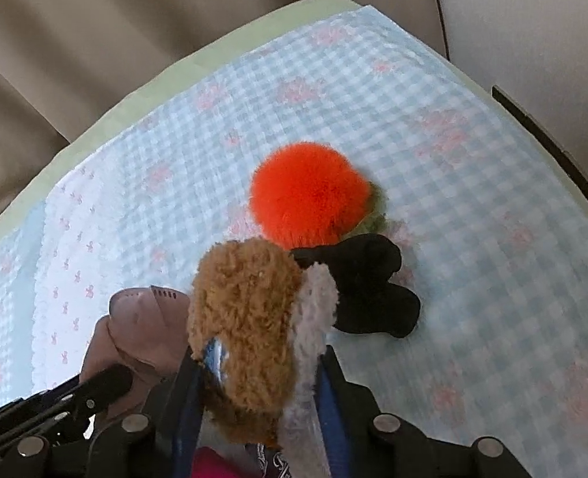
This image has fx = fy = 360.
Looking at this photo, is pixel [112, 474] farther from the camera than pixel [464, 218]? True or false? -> false
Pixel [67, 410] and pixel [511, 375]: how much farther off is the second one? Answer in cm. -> 2.9 centimeters
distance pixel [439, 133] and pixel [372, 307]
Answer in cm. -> 15.3 centimeters
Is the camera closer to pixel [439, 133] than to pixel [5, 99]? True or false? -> true
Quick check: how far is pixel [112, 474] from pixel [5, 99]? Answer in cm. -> 73.0 centimeters
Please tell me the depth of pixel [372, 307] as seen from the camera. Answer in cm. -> 20.0 centimeters
